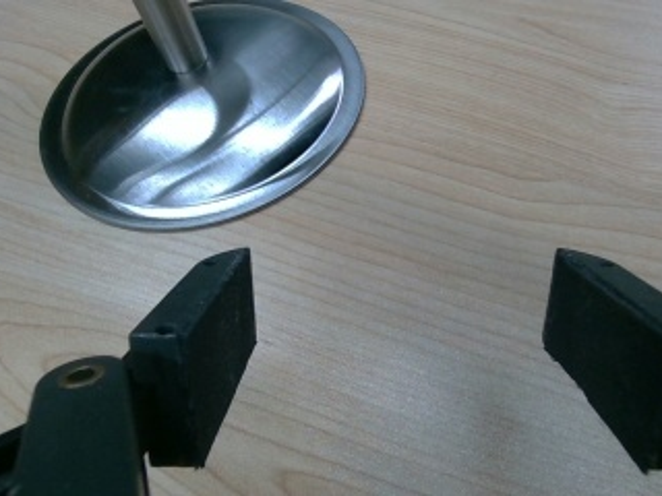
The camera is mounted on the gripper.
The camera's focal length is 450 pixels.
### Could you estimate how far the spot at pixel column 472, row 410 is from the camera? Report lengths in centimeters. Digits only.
13.0

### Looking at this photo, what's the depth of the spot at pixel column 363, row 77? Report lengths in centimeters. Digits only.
20.3

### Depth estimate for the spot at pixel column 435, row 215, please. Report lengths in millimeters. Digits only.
165

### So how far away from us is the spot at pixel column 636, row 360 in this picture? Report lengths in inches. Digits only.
2.7

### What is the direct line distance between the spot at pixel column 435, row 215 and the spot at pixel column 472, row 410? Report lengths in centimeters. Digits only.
6.9

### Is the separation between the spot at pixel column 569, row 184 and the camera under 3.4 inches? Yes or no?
no

